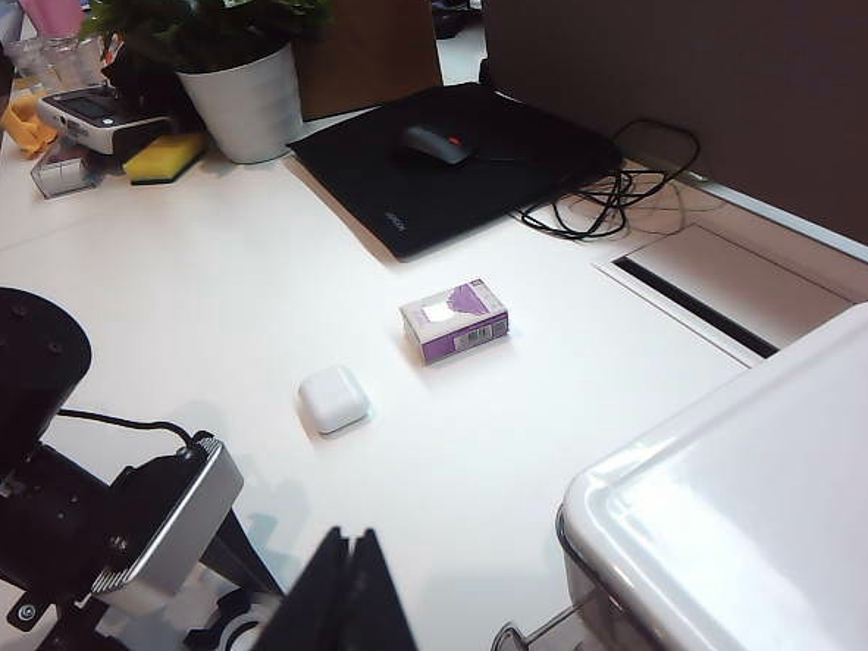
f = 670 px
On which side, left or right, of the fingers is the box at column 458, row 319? Right
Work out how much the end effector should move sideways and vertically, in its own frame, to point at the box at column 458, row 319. Right: 3.4 cm, then down: 20.8 cm
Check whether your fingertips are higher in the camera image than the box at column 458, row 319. No
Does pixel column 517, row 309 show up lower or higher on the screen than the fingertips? Higher
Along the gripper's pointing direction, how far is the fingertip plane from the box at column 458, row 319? About 37.6 cm
